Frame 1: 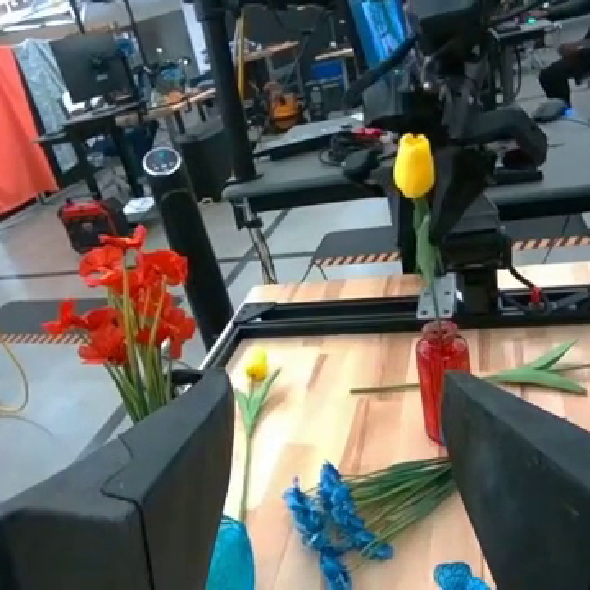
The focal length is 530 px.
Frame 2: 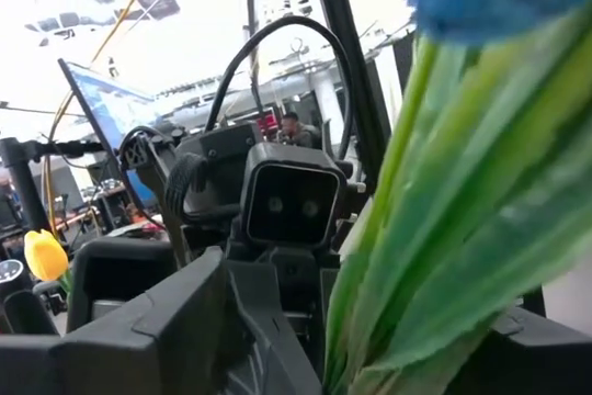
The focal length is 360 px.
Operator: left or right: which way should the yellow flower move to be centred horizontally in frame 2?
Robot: Right
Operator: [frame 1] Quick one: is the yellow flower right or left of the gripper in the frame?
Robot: Right
